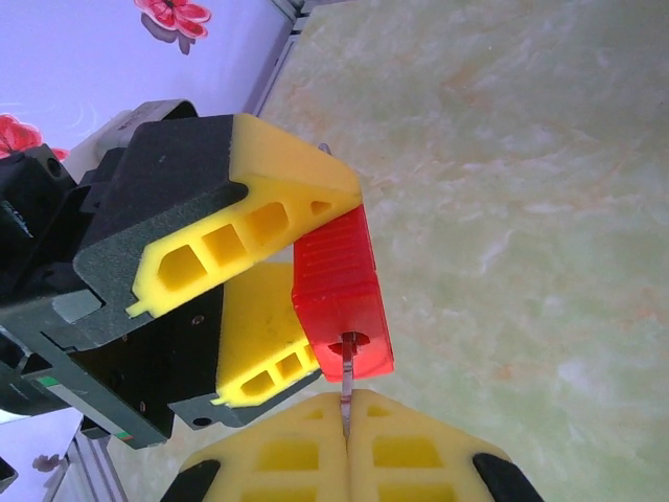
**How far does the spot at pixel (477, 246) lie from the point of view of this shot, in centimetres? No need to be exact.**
32 centimetres.

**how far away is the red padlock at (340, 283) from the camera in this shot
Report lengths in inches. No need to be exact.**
4 inches.

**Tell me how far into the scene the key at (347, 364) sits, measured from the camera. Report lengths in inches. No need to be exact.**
4 inches.

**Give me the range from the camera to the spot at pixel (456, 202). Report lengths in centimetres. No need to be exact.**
34 centimetres.

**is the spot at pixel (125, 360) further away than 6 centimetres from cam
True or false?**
True.

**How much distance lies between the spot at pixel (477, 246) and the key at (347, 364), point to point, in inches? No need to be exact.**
10 inches.

